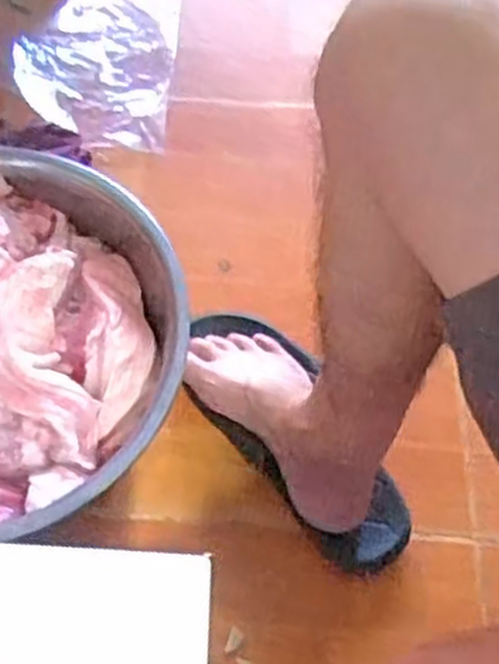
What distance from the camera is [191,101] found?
98.1 centimetres

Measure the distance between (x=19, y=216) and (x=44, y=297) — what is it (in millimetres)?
112

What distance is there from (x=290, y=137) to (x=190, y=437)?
0.381 meters

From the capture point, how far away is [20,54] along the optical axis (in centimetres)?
93.6

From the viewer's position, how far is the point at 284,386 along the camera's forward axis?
0.750 metres

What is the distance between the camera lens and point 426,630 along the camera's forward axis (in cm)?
75.1

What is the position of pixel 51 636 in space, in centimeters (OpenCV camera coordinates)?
(-10.8, 16.6, 47.1)

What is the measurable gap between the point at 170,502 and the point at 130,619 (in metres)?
0.291

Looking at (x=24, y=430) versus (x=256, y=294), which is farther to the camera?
(x=256, y=294)

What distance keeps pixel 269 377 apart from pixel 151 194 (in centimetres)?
27.0

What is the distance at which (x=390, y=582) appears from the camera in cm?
76.8

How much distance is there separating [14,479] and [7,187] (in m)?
0.273

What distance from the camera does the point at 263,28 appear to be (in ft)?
3.378

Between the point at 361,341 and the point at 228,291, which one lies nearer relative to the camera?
the point at 361,341

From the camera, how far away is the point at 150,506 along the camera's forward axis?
766 mm

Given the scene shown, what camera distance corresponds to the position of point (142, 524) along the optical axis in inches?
29.95

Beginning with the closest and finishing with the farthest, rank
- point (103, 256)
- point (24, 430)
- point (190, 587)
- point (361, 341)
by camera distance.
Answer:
point (190, 587)
point (361, 341)
point (24, 430)
point (103, 256)

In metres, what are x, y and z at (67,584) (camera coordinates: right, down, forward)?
(-0.103, 0.141, 0.483)

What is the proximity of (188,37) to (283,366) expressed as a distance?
0.469 m

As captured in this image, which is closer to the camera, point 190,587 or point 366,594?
point 190,587

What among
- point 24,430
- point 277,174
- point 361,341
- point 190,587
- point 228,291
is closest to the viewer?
point 190,587

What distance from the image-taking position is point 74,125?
0.920m

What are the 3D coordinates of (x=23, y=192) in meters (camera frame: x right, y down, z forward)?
(-0.215, -0.132, 0.792)
